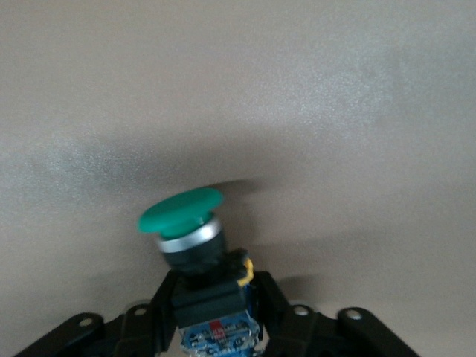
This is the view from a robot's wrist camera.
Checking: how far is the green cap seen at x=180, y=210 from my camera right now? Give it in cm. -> 12.2cm
